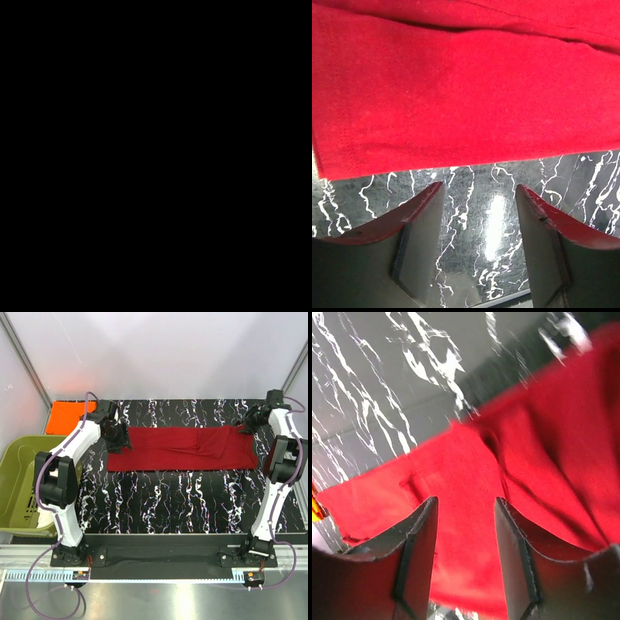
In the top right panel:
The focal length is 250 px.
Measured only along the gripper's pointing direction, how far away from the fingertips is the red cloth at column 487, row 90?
Approximately 107 mm.
